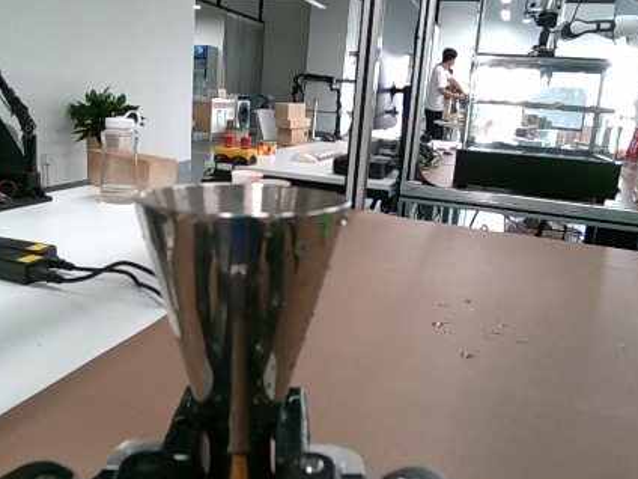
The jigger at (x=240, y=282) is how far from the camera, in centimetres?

10.9 cm

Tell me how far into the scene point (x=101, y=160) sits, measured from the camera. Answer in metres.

1.430 m

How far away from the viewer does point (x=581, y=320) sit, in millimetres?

805 mm

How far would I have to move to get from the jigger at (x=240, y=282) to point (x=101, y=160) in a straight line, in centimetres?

144.0 cm

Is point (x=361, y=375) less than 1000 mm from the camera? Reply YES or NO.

YES

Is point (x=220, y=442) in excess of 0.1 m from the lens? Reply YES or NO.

YES

